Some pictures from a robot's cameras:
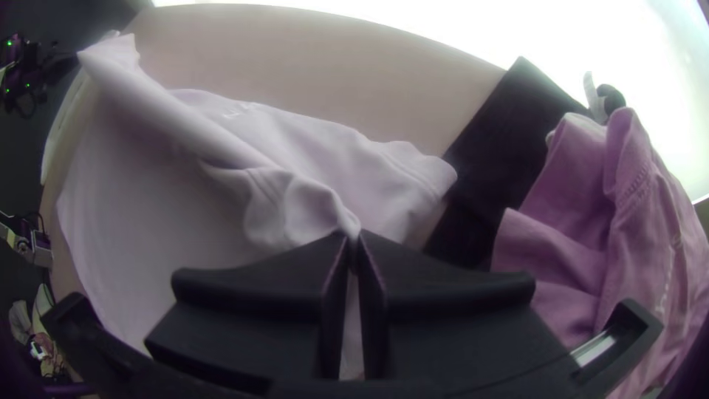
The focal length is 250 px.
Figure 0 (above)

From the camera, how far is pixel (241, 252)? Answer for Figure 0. 17.8 cm.
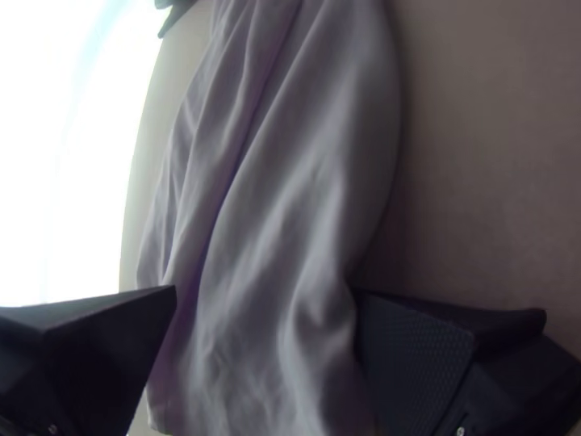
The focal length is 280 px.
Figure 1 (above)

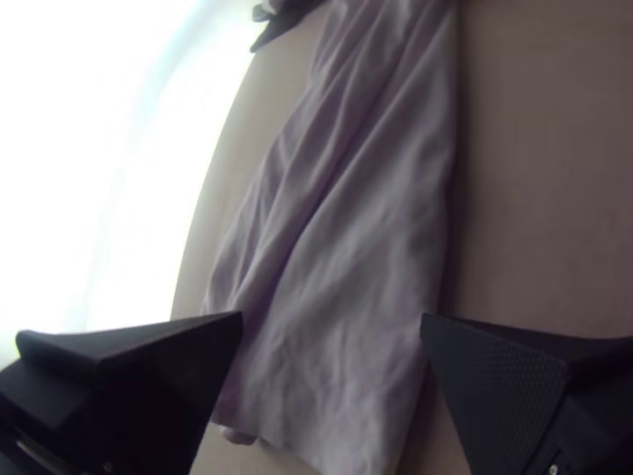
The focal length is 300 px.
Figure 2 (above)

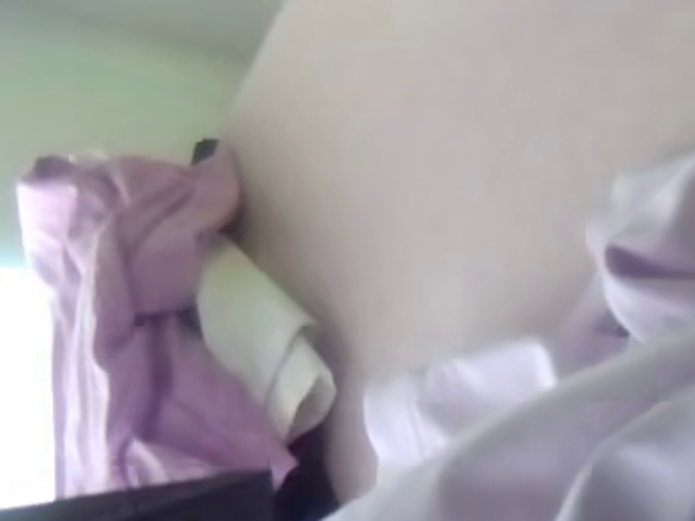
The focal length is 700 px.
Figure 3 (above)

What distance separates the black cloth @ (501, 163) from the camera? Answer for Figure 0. 16.2 cm.
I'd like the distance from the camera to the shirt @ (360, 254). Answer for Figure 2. 16.9 cm.
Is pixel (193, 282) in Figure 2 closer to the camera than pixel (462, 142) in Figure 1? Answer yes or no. No.
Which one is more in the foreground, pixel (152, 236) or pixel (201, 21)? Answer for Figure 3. Pixel (152, 236).
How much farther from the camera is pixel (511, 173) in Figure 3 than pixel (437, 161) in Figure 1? 15.8 cm.
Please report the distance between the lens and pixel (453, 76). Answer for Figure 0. 20.5 cm.
